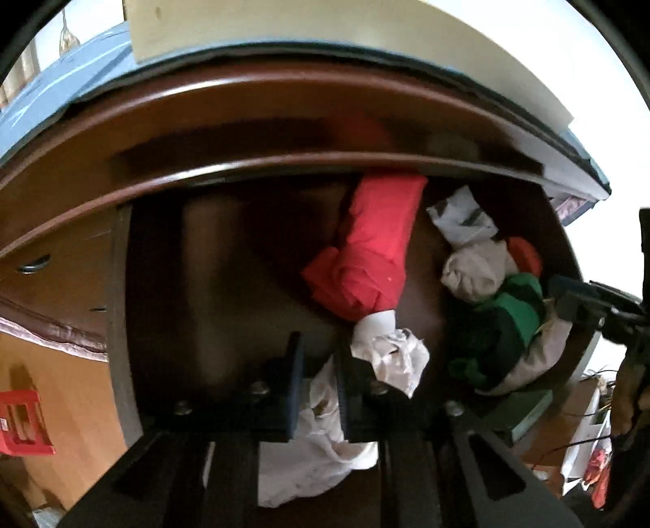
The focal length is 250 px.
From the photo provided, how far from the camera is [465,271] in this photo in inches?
7.29

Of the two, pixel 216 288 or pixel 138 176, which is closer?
pixel 138 176

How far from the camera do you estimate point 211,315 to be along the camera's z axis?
16.1 centimetres

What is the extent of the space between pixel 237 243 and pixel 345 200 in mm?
100

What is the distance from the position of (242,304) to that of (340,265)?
0.07m

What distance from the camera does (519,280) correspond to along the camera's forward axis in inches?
6.96

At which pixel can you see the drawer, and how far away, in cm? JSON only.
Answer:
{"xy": [121, 284], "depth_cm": 8.7}

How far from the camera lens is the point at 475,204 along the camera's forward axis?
0.22m

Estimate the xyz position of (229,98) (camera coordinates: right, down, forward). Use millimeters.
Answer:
(-25, -49, 53)

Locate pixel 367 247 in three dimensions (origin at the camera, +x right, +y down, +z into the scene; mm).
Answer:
(33, -20, 163)

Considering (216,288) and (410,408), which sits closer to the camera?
(410,408)

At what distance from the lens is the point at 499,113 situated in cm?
7.3

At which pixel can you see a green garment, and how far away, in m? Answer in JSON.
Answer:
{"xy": [512, 312], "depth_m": 0.142}

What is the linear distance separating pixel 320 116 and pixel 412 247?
16.9 cm

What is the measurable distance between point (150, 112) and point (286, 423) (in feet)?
0.33

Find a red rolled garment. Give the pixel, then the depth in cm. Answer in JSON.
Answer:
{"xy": [374, 248], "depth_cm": 16.3}

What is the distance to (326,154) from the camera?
10.1 centimetres

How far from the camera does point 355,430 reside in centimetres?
6.7

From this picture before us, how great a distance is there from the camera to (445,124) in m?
0.08

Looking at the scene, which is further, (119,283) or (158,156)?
(119,283)
